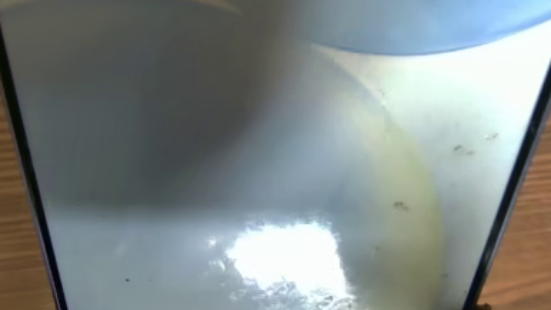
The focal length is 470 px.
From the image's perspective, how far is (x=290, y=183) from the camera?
3.01 inches

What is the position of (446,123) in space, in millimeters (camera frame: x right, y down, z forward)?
(26, -5, 73)

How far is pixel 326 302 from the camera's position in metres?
0.087

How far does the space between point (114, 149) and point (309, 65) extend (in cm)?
3.3

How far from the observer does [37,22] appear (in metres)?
0.063

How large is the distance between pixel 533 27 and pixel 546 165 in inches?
6.74

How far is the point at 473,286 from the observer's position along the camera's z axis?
0.086 m

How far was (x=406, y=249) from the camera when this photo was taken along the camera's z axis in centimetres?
8.3

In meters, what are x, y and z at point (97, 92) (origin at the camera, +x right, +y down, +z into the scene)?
(-0.027, -0.009, 0.068)

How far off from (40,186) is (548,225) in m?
0.239

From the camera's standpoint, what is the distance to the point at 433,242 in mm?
82

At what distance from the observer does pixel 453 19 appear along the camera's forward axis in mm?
67

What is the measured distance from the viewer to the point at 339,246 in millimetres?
82

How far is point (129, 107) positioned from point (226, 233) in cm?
2.7

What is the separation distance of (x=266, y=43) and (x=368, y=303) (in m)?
0.052

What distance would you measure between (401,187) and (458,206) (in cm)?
1.1

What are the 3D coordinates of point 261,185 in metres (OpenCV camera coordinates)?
(-0.002, 0.005, 0.076)

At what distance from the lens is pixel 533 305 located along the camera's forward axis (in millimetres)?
268
